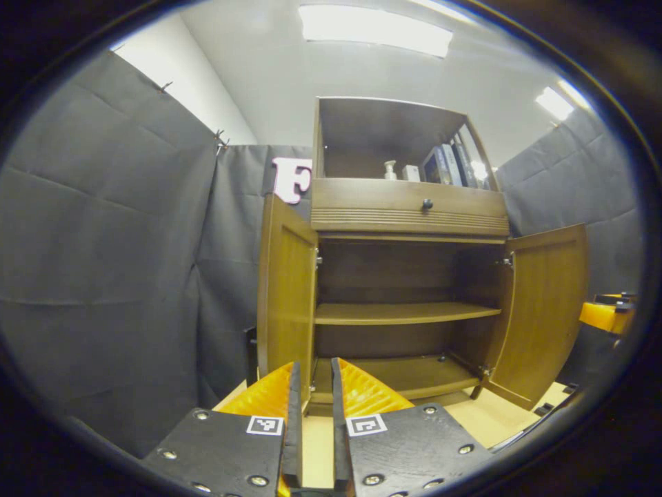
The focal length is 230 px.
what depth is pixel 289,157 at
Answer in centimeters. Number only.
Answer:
147.7
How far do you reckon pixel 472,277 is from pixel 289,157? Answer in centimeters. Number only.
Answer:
143.2
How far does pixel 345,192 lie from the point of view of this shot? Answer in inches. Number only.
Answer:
22.9
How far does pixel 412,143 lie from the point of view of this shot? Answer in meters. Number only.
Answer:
0.956
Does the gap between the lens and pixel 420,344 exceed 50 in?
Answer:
No.
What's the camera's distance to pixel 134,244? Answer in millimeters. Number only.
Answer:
608
